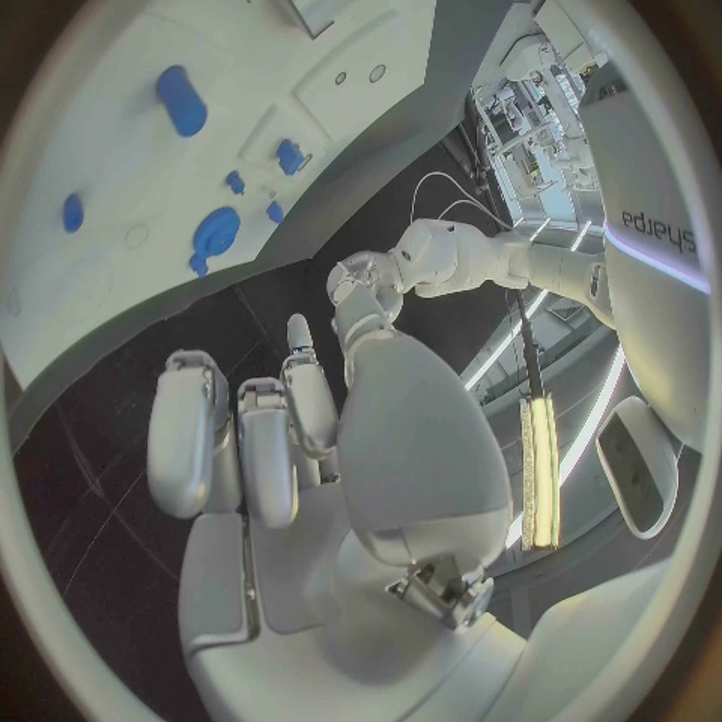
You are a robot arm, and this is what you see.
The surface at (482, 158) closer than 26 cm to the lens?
nope
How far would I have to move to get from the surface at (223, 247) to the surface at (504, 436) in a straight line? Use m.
3.292
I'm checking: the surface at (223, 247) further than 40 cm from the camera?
nope
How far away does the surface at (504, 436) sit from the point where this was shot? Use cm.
234.3
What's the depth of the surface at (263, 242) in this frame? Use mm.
345
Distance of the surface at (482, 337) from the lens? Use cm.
126.8
